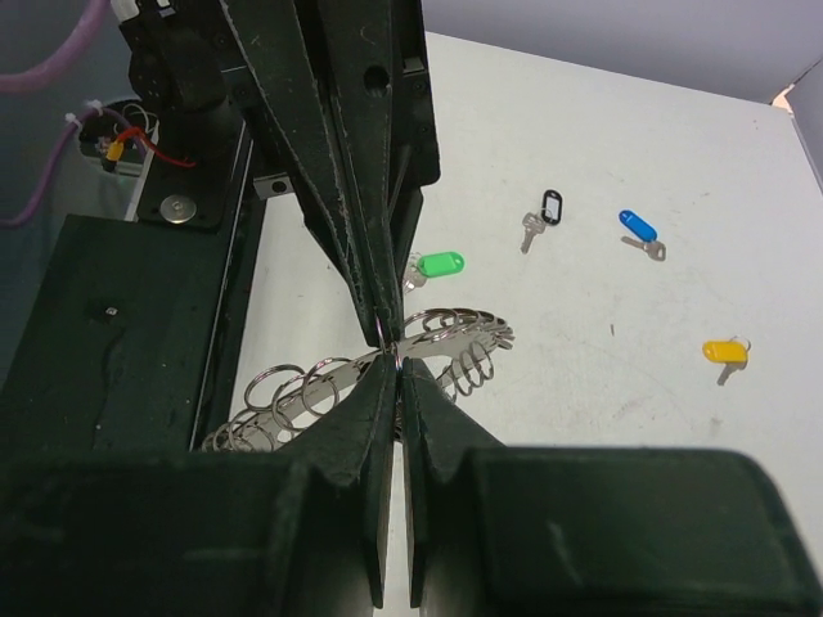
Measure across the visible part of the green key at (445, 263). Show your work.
Actual size ≈ 4.5 cm
Endpoints: (418, 268), (463, 260)
Apparent size = √((463 − 418)² + (268 − 260)²) = 46 px
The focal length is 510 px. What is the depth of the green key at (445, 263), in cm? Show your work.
Depth = focal length × actual size / apparent size = 510 × 4.5 / 46 = 49.9 cm
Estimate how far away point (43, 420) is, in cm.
35.4
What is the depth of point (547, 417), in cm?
44.2
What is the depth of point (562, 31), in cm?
68.0
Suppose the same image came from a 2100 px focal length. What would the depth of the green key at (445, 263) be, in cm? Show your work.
Depth = focal length × actual size / apparent size = 2100 × 4.5 / 46 = 205.4 cm
